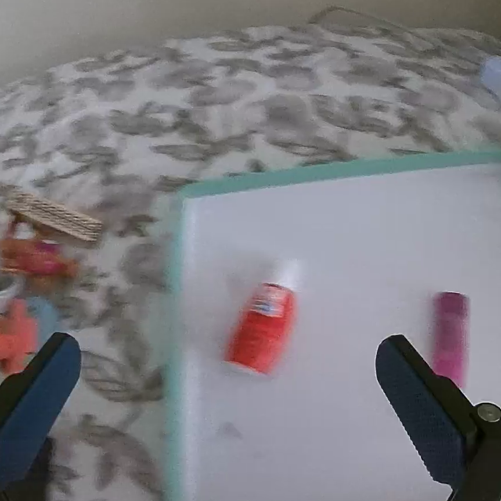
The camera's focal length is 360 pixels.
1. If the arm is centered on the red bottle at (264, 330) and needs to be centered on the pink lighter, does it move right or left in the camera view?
right
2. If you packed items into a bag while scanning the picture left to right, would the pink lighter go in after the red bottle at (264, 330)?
yes
